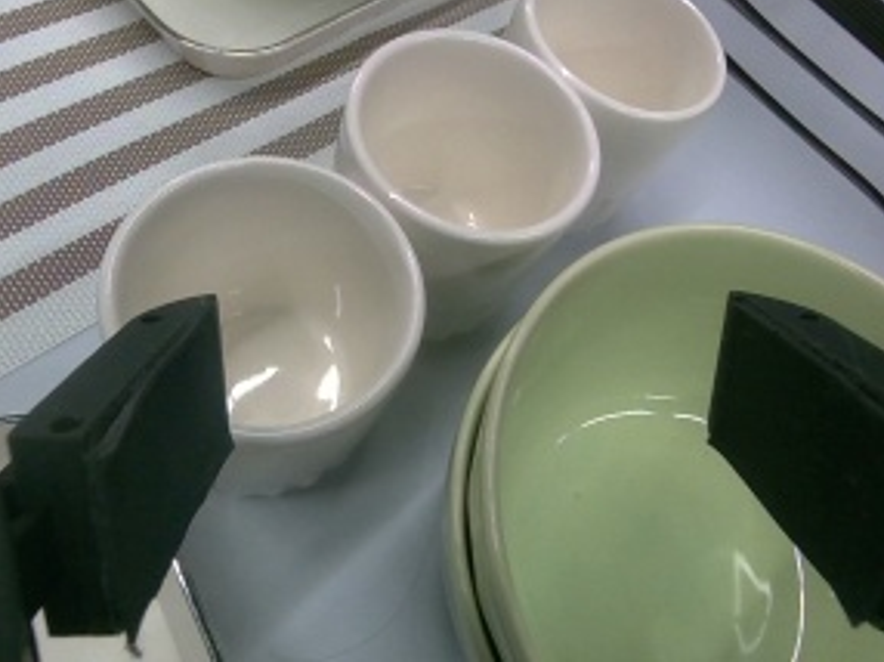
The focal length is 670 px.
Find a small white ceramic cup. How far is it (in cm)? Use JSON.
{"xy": [465, 143], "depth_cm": 20.3}
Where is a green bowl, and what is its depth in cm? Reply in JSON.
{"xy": [638, 564], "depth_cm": 16.6}
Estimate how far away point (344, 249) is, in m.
0.16
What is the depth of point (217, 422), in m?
0.10
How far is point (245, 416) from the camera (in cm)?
18.2
